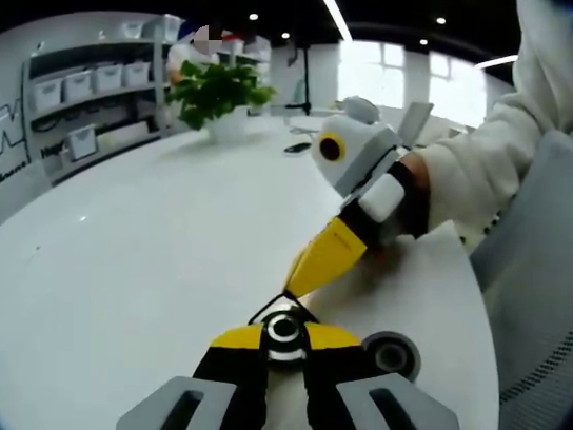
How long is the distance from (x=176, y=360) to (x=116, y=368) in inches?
1.99

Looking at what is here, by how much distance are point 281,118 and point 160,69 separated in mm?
1528

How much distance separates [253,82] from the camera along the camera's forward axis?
0.621m

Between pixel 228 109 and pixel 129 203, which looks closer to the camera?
pixel 129 203

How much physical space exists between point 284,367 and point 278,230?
155mm

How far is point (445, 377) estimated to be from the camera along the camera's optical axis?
0.090 m

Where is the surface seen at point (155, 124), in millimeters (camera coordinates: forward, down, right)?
(2270, -1128, -1606)

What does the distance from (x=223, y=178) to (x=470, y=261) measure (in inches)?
16.20

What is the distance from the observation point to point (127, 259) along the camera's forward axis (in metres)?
0.198

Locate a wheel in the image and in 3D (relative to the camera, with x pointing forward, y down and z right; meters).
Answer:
(285,328), at (0.118, 0.065, 0.000)

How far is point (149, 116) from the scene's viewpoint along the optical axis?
2256 mm

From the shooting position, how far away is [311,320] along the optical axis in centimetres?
12.4

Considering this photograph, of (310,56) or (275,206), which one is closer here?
(275,206)

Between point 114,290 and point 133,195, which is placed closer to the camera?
point 114,290

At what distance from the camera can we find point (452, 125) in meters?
3.990

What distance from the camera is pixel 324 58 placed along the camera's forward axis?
435.8cm

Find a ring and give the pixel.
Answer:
[268, 306]

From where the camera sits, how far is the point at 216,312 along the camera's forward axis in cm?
15.1

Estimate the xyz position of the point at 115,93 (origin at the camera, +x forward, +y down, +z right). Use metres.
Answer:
(1.349, -1.112, -1.519)
